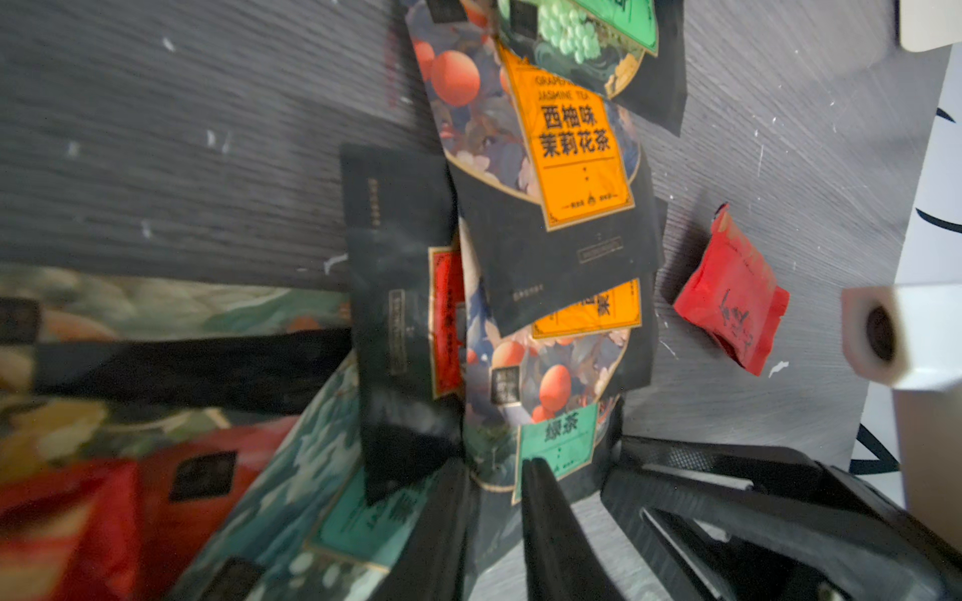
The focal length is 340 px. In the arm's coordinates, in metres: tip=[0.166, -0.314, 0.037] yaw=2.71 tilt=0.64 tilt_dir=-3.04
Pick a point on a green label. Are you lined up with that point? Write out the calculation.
Green label: at (559, 431)
Where the gripper would land if lowered straight down: (485, 480)
Error right in the picture: about 0.027 m
Error up in the picture: about 0.006 m
Picture right, in the arm's axes = (cos(yaw), sin(yaw)) = (cos(2.71), sin(2.71)) = (-0.908, 0.418)
Picture up, in the arm's axes = (-sin(yaw), cos(yaw)) = (-0.418, -0.908)
Move = error right * picture right + error up * picture up = 0.027 * (-0.908, 0.418) + 0.006 * (-0.418, -0.908) = (-0.027, 0.006) m
Target = tip + move = (0.166, -0.314) + (-0.027, 0.006) = (0.139, -0.308) m
Length of the move = sqrt((-0.027)^2 + 0.006^2) = 0.028 m
Lined up (within 0.02 m)? 0.028 >= 0.02, so no
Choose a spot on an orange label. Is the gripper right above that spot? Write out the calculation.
Orange label: at (572, 141)
Where the gripper would land if lowered straight down: (485, 480)
Error right in the picture: about 0.030 m
Error up in the picture: about 0.089 m
Picture right, in the arm's axes = (cos(yaw), sin(yaw)) = (cos(2.71), sin(2.71)) = (-0.908, 0.418)
Picture up, in the arm's axes = (-sin(yaw), cos(yaw)) = (-0.418, -0.908)
Move = error right * picture right + error up * picture up = 0.030 * (-0.908, 0.418) + 0.089 * (-0.418, -0.908) = (-0.064, -0.068) m
Target = tip + move = (0.166, -0.314) + (-0.064, -0.068) = (0.102, -0.382) m
Length of the move = sqrt((-0.064)^2 + (-0.068)^2) = 0.093 m
Lined up (within 0.02 m)? 0.093 >= 0.02, so no
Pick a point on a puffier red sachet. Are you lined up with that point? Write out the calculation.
Puffier red sachet: at (735, 296)
Where the gripper would land if lowered straight down: (485, 480)
Error right in the picture: about 0.156 m
Error up in the picture: about 0.033 m
Picture right, in the arm's axes = (cos(yaw), sin(yaw)) = (cos(2.71), sin(2.71)) = (-0.908, 0.418)
Picture up, in the arm's axes = (-sin(yaw), cos(yaw)) = (-0.418, -0.908)
Move = error right * picture right + error up * picture up = 0.156 * (-0.908, 0.418) + 0.033 * (-0.418, -0.908) = (-0.155, 0.035) m
Target = tip + move = (0.166, -0.314) + (-0.155, 0.035) = (0.011, -0.279) m
Length of the move = sqrt((-0.155)^2 + 0.035^2) = 0.159 m
Lined up (within 0.02 m)? 0.159 >= 0.02, so no
